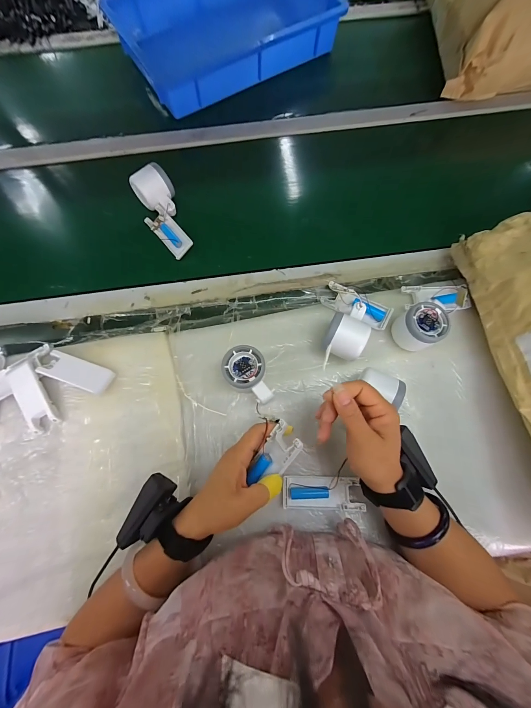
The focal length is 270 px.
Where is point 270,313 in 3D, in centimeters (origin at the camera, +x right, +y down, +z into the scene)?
(0.8, -6.5, 43.3)

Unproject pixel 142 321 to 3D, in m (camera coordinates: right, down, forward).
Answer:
(-0.198, -0.052, 0.434)

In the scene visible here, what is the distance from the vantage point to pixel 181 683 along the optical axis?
0.594 feet

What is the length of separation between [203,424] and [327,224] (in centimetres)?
66.5

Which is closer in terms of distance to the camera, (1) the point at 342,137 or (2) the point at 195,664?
(2) the point at 195,664

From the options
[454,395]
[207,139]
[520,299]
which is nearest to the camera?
[520,299]

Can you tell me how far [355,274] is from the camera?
0.449 meters

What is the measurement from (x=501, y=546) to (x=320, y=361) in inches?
12.98

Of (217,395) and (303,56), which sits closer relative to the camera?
(217,395)

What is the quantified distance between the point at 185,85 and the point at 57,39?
0.399 m

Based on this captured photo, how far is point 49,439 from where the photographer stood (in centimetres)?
37.8

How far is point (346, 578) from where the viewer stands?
0.866ft

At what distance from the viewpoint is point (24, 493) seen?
0.358m

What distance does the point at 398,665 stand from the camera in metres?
0.195

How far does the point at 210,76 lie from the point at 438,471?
0.807 m

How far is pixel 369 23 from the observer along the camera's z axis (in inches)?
25.84

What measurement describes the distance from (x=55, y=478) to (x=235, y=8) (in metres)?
1.008

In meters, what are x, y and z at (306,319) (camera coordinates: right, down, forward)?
(0.065, -0.055, 0.424)

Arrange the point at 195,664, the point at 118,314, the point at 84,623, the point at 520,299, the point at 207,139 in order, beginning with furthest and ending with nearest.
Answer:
the point at 207,139 → the point at 118,314 → the point at 520,299 → the point at 84,623 → the point at 195,664

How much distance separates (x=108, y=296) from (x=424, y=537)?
0.544 meters

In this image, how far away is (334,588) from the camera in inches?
9.45

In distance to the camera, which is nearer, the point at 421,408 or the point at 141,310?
the point at 421,408

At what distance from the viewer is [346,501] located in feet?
1.156
